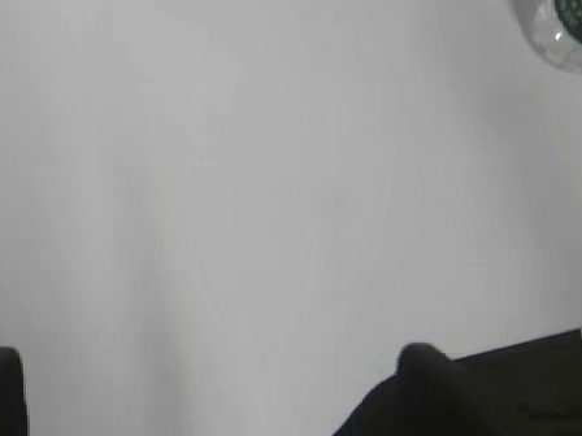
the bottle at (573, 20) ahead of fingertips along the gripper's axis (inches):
10.4
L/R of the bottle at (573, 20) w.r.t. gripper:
right
